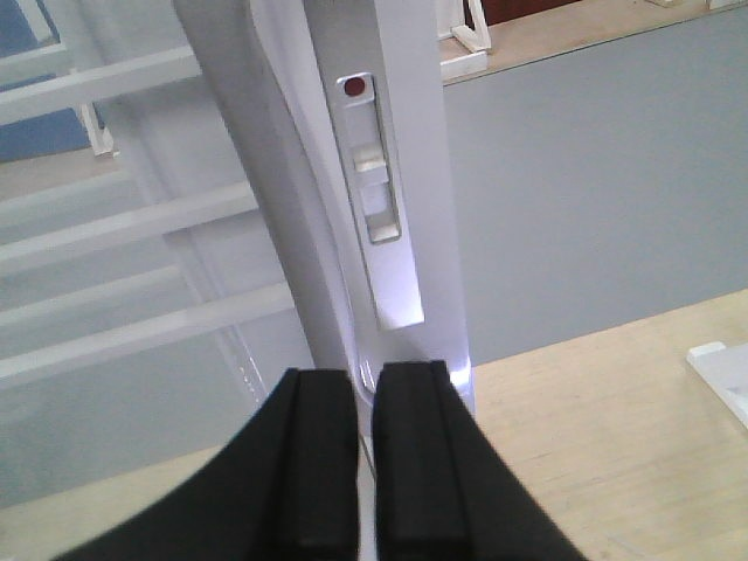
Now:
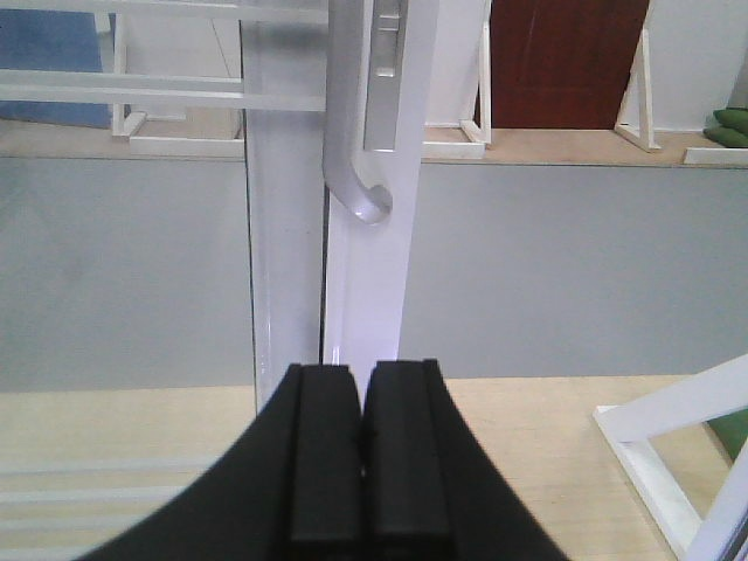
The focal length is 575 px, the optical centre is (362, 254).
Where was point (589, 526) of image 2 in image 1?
[714, 498]
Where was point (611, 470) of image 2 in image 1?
[723, 422]
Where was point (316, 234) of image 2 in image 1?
hidden
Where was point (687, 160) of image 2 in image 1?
[713, 5]
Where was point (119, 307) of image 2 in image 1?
hidden
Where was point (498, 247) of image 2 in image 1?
[531, 174]
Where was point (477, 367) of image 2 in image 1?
[544, 331]
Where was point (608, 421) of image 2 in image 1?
[706, 366]
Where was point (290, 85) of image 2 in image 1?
[246, 289]
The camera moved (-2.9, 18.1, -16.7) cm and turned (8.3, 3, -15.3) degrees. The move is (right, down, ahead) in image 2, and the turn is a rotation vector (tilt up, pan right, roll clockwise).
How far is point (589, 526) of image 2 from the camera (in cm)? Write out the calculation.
In image 1: (714, 498)
Lens distortion: small
With the camera's turn undone = (714, 498) rotated by (-8.3, -3, 15.3) degrees = (611, 682)
Shift in y = 682 − 526 = 156 px
Pixels from centre = 682 − 254 = 428 px
Depth = (focal length × move down − pixels from centre × move ahead) / shift = (575 × 18.1 − 428 × (-16.7)) / 156 = (10407.5 − (-7147.6)) / 156 = 17555.1 / 156 = 112.5 cm
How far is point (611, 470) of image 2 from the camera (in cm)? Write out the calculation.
In image 1: (723, 422)
Lens distortion: small
With the camera's turn undone = (723, 422) rotated by (-8.3, -3, 15.3) degrees = (635, 601)
Shift in y = 601 − 470 = 131 px
Pixels from centre = 601 − 254 = 347 px
Depth = (focal length × move down − pixels from centre × move ahead) / shift = (575 × 18.1 − 347 × (-16.7)) / 131 = (10407.5 − (-5794.9)) / 131 = 16202.4 / 131 = 123.7 cm
